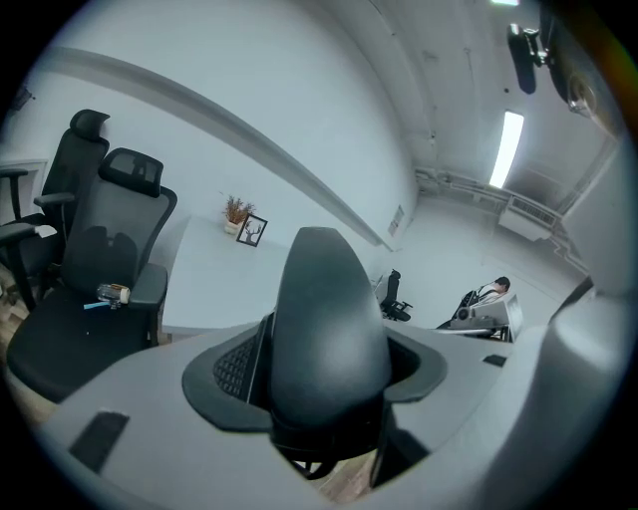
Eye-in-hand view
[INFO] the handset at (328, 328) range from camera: 0.08 m
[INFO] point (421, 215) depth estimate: 2.89 m
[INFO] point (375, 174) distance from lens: 1.70 m
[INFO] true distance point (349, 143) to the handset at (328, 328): 1.67 m
